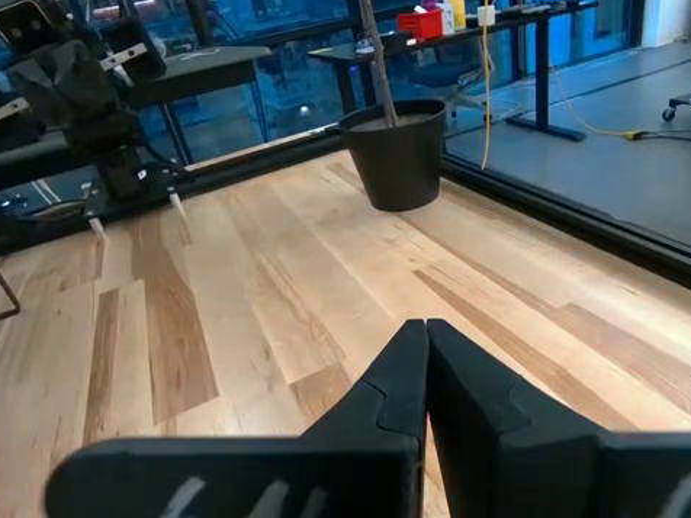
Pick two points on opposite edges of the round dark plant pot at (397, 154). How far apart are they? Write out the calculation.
Real span ≈ 9.8 cm
Opposite edges: (356, 165), (443, 147)
Span in pixels = √((443 − 356)² + (165 − 147)²) = 89 px
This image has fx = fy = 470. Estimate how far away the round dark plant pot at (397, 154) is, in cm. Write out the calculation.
Distance = focal length × real span / span in pixels = 470 × 9.8 / 89 = 51.8 cm
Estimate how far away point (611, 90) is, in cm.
403.9
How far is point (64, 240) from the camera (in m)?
0.656
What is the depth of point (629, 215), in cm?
228.4
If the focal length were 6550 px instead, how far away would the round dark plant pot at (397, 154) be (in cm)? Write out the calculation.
Distance = focal length × real span / span in pixels = 6550 × 9.8 / 89 = 721.2 cm
